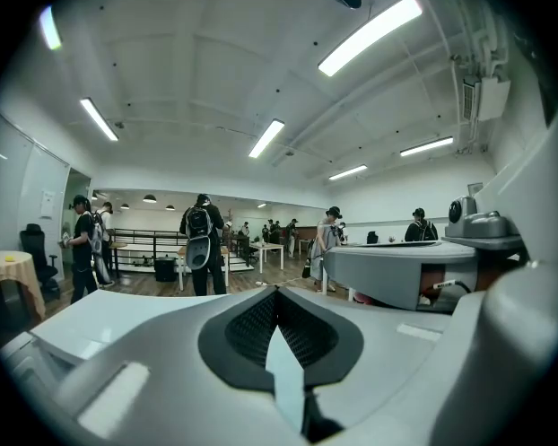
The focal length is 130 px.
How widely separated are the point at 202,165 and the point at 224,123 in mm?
1283

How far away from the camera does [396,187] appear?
3.395 meters

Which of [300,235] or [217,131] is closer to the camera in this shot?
[217,131]

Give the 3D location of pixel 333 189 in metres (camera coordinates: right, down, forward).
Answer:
(2.277, -1.389, 5.377)

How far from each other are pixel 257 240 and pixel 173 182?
2.852 meters

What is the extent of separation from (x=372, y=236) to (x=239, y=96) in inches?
204.69

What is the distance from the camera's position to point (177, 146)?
2779 millimetres

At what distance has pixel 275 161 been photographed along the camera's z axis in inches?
158.79

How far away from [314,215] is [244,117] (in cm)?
446.7

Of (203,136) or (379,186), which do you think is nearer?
(203,136)

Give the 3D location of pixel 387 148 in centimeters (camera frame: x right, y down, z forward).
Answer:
(283.3, -193.4, 272.5)

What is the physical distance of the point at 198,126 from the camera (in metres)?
2.476

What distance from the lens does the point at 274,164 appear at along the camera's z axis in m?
4.164

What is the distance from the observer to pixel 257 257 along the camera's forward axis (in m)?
5.200

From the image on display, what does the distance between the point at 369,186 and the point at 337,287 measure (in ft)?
11.908

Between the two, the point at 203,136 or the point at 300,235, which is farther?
the point at 300,235

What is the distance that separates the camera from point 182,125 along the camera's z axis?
7.570 feet

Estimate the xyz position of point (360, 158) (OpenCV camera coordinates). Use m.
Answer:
(2.392, -1.892, 3.421)

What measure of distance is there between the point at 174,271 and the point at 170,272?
0.099 metres

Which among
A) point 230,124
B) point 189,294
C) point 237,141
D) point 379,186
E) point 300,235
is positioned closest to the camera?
point 189,294

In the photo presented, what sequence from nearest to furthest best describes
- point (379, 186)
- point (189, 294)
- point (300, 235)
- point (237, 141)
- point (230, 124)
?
point (189, 294), point (230, 124), point (237, 141), point (379, 186), point (300, 235)

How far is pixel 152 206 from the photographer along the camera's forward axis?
4.223 meters

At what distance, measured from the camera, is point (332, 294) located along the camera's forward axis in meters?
2.225
